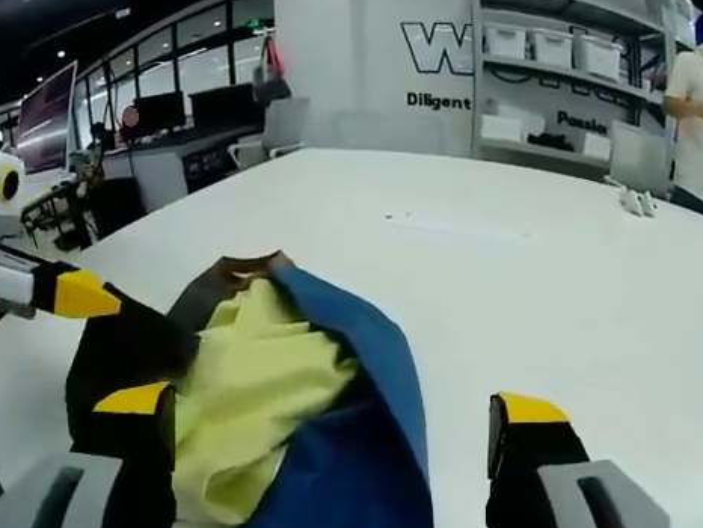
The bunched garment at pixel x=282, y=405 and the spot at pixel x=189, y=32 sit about 458 cm from each other.
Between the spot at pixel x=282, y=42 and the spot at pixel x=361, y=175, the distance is 224 cm.
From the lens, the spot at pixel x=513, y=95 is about 205 cm away.
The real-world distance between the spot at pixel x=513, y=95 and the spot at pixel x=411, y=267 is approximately 247 cm.
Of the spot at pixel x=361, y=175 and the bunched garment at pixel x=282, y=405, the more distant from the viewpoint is the spot at pixel x=361, y=175.
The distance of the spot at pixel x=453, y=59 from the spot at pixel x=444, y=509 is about 273 cm.
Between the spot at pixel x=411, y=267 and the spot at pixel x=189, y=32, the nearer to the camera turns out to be the spot at pixel x=411, y=267.
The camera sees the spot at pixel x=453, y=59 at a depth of 208 cm.
